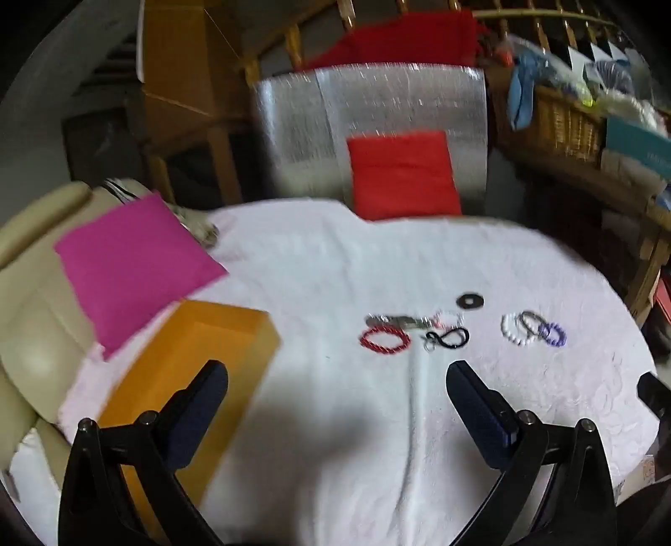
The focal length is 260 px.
**Question:** which is nearer, the pink cloth at x=134, y=264 or the red cushion at x=403, y=172
**Answer:** pink cloth

**Question:** Compute the norm of the vector from pixel x=242, y=123 to the pink cloth at x=134, y=264. I need it in mm. Digits only.
**Answer:** 795

**Question:** Figure out the depth difference between the silver-covered chair at x=369, y=113 and the closer pixel x=366, y=346
I need it in mm. Digits only.
**Answer:** 510

**Question:** distance camera the white cloth-covered table at x=336, y=260
I need it in mm. Digits only.
**Answer:** 588

**Question:** Depth reading at pixel x=216, y=278 in mm? Digits only.
**Answer:** 612

